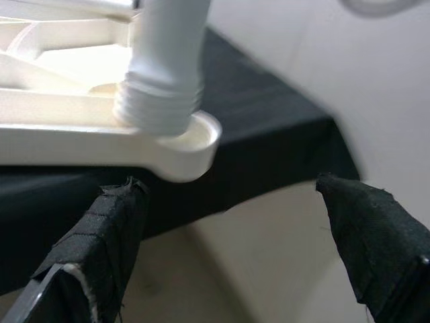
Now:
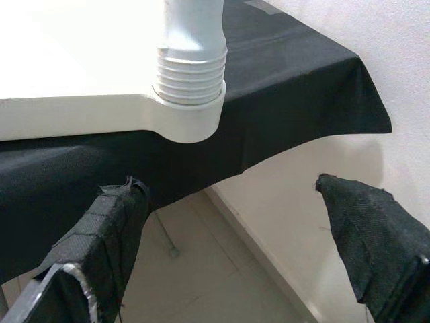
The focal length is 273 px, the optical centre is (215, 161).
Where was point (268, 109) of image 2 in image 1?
[255, 154]
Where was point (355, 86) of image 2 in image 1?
[331, 140]
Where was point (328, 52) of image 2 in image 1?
[308, 109]
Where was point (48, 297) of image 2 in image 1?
on the gripper
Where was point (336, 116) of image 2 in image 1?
[314, 164]
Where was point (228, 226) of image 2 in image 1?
[207, 267]
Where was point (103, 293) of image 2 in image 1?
on the gripper
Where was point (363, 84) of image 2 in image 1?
[337, 139]
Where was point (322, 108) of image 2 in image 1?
[302, 156]
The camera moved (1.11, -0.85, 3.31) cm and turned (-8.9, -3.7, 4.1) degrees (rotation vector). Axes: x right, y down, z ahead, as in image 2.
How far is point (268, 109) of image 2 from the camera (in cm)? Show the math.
Match in image 1: (255, 154)
Lens distortion: small
Corrected for the turn = (255, 154) rotated by (8.9, 3.7, -4.1) degrees = (272, 107)
Parallax in x = 272 - 268 = 4 px, too small to triangulate
Depth by eye ≈ 31.6 cm
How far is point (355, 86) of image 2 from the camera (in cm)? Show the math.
Match in image 1: (331, 140)
Lens distortion: small
Corrected for the turn = (331, 140) rotated by (8.9, 3.7, -4.1) degrees = (353, 86)
Parallax in x = 353 - 355 = -2 px, too small to triangulate
Depth by eye ≈ 36.8 cm
